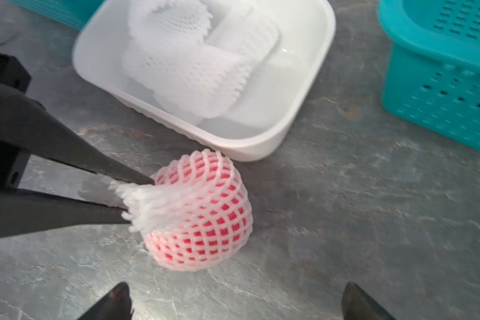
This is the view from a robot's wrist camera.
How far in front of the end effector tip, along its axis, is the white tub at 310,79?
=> I'd say 13 centimeters.
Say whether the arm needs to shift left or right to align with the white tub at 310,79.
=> It's right for the white tub at 310,79.
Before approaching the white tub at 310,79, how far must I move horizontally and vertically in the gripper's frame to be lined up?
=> Shift 6 centimeters right and 7 centimeters up.
